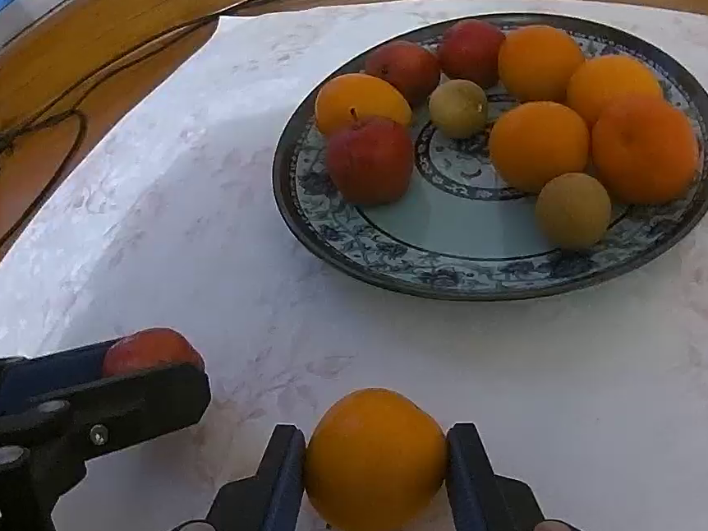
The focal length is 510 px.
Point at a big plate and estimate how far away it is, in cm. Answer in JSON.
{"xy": [461, 237], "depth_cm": 16.6}
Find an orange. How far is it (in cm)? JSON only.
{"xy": [374, 463], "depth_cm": 10.6}
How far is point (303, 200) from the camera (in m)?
0.18
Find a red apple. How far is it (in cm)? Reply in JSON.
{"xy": [370, 155], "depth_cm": 16.5}
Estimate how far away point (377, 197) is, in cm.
17.5
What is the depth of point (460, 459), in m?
0.10
